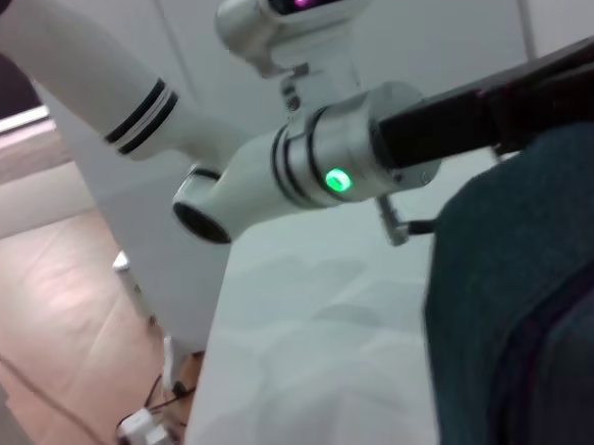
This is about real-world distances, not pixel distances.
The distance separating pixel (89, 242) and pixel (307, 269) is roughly 8.4 ft.
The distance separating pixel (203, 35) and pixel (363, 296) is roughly 3.2 ft.
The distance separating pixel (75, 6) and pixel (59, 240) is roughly 6.5 ft.
